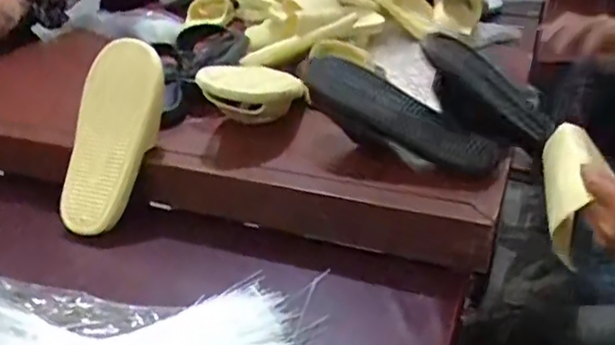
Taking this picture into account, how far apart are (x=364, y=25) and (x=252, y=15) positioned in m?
0.27

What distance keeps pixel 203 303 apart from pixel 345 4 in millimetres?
699

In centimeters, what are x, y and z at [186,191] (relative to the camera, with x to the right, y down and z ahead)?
(-14.7, 2.3, 72.0)

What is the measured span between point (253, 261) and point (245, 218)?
60 millimetres

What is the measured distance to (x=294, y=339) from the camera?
55.0 cm

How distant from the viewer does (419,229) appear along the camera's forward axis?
648 mm

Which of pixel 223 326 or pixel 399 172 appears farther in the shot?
pixel 399 172

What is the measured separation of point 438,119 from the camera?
73.6 centimetres

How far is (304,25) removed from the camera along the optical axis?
121.8cm

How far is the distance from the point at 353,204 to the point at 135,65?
0.33 m

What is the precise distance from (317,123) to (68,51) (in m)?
0.84

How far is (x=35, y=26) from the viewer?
4.427ft

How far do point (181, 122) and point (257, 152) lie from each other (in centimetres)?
13.8

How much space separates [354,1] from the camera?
106.2 cm

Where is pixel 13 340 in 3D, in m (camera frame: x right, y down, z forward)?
(-0.268, 0.153, 0.538)

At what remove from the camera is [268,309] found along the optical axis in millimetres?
582

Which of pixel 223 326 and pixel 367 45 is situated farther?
pixel 367 45

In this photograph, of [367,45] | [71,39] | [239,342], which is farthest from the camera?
[71,39]

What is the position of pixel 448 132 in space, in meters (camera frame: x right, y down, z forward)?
(0.175, -0.049, 0.735)

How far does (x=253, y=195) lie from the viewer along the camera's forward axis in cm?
69.6

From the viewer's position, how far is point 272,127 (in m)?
0.79

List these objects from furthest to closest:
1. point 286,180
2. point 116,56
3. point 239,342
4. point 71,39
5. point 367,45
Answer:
1. point 71,39
2. point 367,45
3. point 116,56
4. point 286,180
5. point 239,342

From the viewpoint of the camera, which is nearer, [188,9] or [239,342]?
[239,342]
